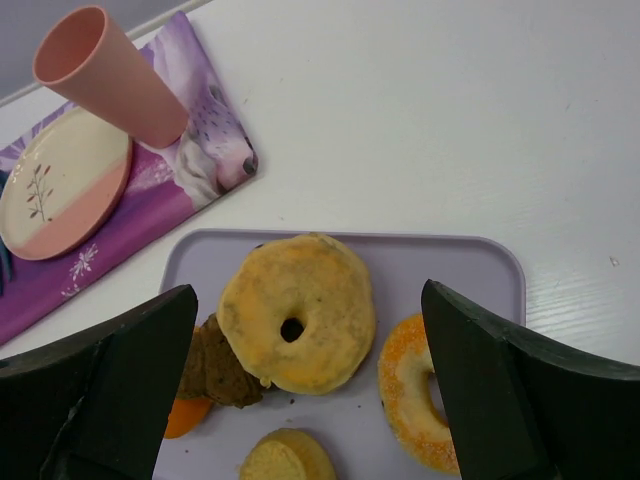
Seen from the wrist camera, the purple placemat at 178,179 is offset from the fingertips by 14.0 cm left.
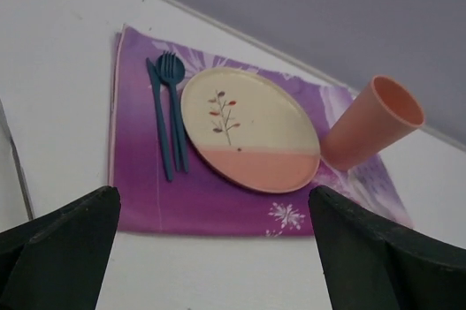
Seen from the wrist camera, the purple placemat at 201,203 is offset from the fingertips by 2.2 cm left.
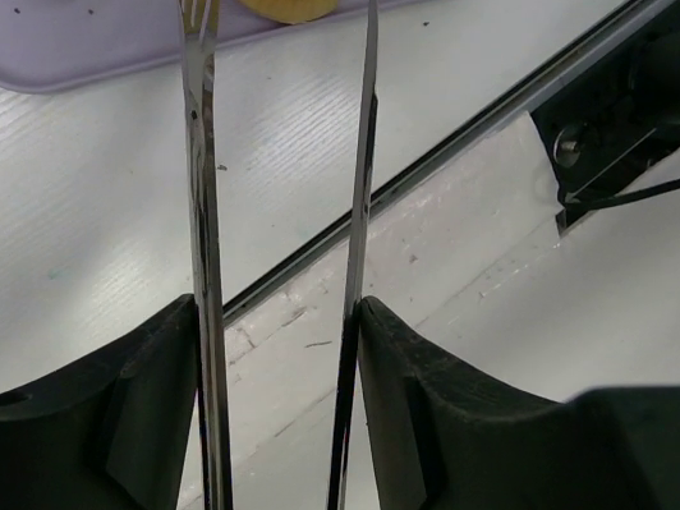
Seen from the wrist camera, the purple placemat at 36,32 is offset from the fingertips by 11.9 cm left.
